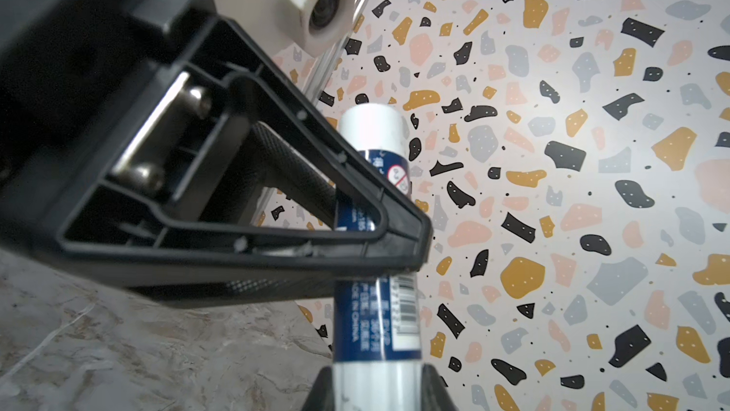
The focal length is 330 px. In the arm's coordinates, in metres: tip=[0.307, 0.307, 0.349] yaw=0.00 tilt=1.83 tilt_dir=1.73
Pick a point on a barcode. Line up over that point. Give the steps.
Barcode: pixel (405, 327)
Spot straight below the gripper: (373, 383)
Gap right in the picture ≈ -0.002 m
Gap up in the picture ≈ -0.006 m (measured in the arm's xy plane; from this camera angle, the point appears above the landing spot)
Picture right, in the arm's axes = (cos(yaw), sin(yaw)) = (cos(0.00), sin(0.00)) = (1.000, 0.000)
Picture up, in the arm's axes = (-sin(yaw), cos(yaw)) = (0.000, 1.000)
Move = gap right × picture right + gap up × picture up = -0.002 × (1.000, 0.000) + (-0.006) × (0.000, 1.000) = (-0.002, -0.006) m
New position = tip + move = (0.307, 0.307) + (-0.002, -0.006) = (0.305, 0.301) m
Distance to move = √((-0.002)² + (-0.006)²) = 0.006 m
Already lined up (within 0.02 m)? 0.006 < 0.02, so yes
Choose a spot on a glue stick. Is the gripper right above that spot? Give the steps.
Glue stick: pixel (376, 325)
Spot straight below the gripper: (373, 383)
Gap right in the picture ≈ -0.010 m
Gap up in the picture ≈ -0.008 m (measured in the arm's xy plane; from this camera angle, the point appears above the landing spot)
Picture right, in the arm's axes = (cos(yaw), sin(yaw)) = (cos(0.00), sin(0.00)) = (1.000, 0.000)
Picture up, in the arm's axes = (-sin(yaw), cos(yaw)) = (0.000, 1.000)
Move = gap right × picture right + gap up × picture up = -0.010 × (1.000, 0.000) + (-0.008) × (0.000, 1.000) = (-0.010, -0.008) m
New position = tip + move = (0.307, 0.307) + (-0.010, -0.008) = (0.297, 0.299) m
Distance to move = √((-0.010)² + (-0.008)²) = 0.013 m
Lined up (within 0.02 m)? 0.013 < 0.02, so yes
